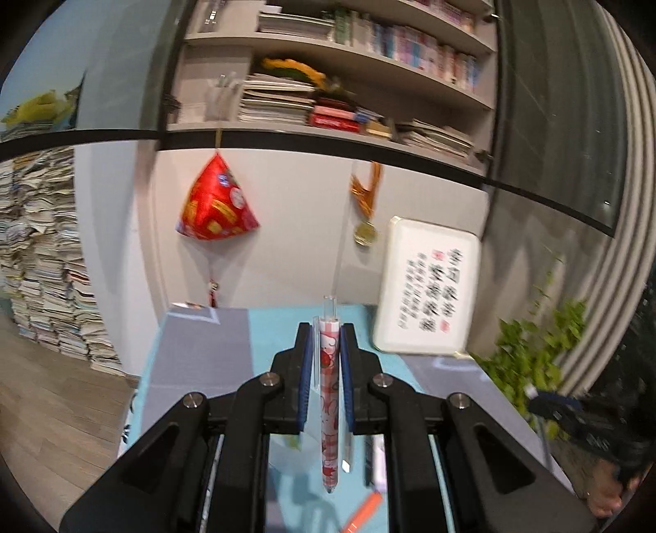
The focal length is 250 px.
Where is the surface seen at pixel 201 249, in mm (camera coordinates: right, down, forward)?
(-341, -49, 607)

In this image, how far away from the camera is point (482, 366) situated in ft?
1.869

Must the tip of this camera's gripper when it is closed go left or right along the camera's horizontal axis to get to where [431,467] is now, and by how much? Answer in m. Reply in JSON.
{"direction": "right", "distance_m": 0.024}

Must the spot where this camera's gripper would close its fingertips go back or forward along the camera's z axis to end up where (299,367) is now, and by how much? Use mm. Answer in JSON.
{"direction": "back", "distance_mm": 45}

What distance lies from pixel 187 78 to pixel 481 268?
1217 millimetres

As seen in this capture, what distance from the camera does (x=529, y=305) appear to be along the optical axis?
0.664m

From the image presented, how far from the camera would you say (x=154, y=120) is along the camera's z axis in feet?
1.375

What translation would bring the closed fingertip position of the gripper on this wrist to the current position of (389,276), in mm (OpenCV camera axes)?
(103, -19, 294)

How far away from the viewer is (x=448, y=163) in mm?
684

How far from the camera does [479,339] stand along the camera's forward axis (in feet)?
2.887

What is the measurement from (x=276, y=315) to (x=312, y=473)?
0.311 metres

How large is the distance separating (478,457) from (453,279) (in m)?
0.433

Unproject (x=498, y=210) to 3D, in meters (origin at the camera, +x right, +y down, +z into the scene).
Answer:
(0.645, -0.217, 0.789)

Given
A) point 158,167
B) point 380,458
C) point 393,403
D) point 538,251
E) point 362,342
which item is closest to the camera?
point 393,403

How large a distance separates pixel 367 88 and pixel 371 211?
511mm

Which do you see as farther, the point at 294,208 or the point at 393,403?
the point at 294,208

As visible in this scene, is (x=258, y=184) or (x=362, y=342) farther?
(x=258, y=184)

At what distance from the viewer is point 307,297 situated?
0.750 m

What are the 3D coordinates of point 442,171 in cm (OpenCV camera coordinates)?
(35.6, -30.3, 69.7)

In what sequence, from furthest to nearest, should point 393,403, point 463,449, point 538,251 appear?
1. point 538,251
2. point 393,403
3. point 463,449

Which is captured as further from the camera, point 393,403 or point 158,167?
point 158,167

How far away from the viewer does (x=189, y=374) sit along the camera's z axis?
30.8 cm

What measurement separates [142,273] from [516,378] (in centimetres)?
107.3

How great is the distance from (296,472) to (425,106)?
1150 millimetres

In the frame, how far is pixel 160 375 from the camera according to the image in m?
0.289

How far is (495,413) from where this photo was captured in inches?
11.71

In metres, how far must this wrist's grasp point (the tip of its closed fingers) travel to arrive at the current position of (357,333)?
0.349
